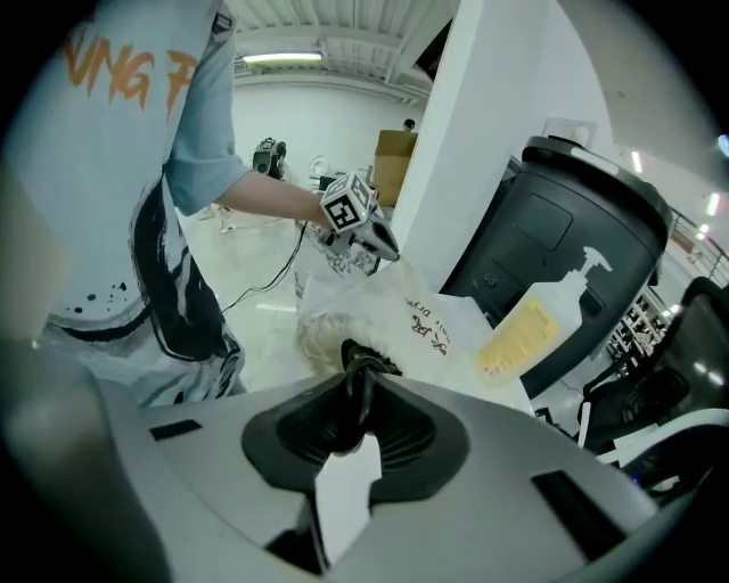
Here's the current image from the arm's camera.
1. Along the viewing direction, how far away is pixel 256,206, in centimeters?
28.2 centimeters.
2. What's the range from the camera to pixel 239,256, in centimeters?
157.0 centimeters.
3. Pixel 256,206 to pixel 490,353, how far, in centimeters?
53.3 centimeters.
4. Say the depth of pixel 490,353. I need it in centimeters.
27.9 centimeters.
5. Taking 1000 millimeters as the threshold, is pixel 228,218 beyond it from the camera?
Yes.
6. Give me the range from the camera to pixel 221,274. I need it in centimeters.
137.5 centimeters.
